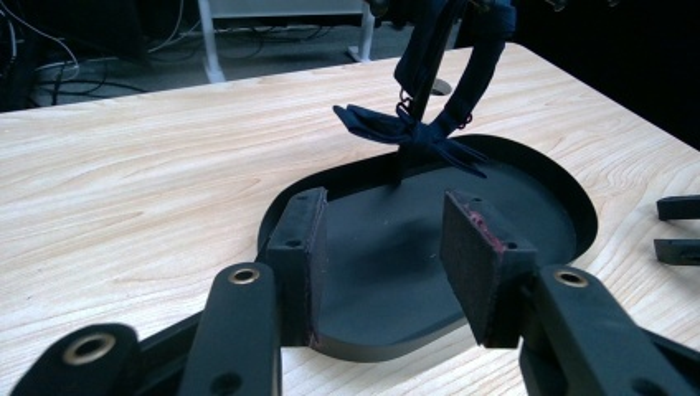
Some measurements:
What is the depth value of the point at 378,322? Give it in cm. 24.9 centimeters.
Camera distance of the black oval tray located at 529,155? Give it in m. 0.362 meters.
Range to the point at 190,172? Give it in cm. 32.4 centimeters.
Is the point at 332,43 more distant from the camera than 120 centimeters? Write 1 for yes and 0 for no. 1
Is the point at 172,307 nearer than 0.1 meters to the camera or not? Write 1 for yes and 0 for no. 0
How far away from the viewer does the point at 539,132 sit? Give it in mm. 440 millimeters.
